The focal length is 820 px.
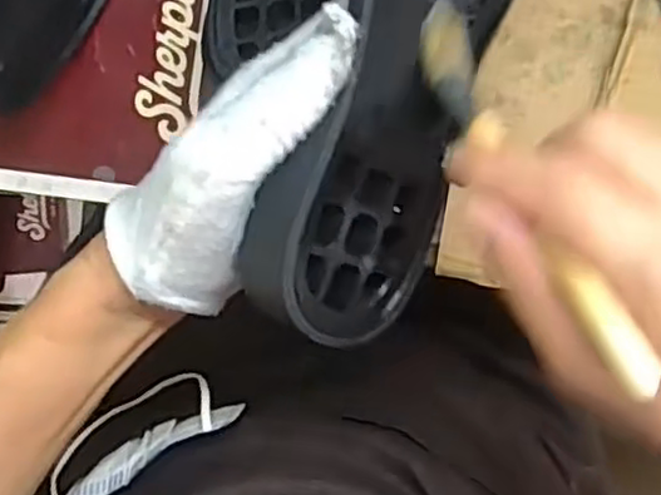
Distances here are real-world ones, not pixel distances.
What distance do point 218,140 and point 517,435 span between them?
0.27m

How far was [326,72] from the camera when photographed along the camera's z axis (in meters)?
0.25

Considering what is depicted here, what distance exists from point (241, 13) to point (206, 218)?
133 mm

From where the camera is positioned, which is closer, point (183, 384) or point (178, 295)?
point (178, 295)

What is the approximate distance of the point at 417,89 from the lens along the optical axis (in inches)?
10.99

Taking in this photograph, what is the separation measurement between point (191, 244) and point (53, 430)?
3.95 inches

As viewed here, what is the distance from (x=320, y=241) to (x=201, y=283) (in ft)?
0.15

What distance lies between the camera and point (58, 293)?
0.972 feet

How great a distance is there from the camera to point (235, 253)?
270 millimetres

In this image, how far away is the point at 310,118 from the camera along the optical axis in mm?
248

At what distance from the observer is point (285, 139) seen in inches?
9.85

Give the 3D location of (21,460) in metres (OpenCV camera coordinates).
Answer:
(-0.108, 0.075, 0.313)

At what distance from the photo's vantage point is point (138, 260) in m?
0.27

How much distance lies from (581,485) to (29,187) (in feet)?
1.12

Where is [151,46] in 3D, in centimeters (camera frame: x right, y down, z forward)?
(-8.9, -10.2, 42.3)

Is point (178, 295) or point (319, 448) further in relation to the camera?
point (319, 448)

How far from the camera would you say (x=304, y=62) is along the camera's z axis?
9.67 inches

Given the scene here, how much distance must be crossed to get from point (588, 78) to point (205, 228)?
22.7cm

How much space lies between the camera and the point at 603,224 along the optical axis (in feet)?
0.69

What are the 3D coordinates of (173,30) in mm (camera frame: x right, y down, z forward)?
(-78, -110, 424)

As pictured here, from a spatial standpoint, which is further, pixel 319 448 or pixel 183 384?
pixel 183 384

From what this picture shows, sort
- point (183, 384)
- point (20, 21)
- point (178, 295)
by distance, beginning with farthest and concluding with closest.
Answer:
point (183, 384) > point (20, 21) > point (178, 295)

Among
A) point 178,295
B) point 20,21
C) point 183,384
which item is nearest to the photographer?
point 178,295
